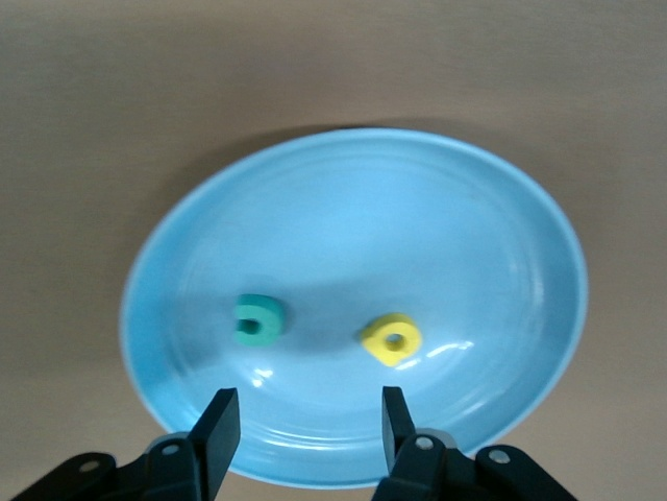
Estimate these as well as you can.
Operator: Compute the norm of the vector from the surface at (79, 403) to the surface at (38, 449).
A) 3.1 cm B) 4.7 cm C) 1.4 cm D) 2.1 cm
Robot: B
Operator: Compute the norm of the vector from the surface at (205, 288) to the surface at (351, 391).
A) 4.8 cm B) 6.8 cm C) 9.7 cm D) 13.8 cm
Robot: C
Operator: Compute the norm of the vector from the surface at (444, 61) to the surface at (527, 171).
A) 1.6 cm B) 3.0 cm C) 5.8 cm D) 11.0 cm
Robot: C
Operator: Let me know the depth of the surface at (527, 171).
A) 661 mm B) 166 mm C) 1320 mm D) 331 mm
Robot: B
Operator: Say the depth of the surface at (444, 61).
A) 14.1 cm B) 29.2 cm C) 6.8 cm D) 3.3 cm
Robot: A
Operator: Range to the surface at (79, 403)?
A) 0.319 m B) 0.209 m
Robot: B
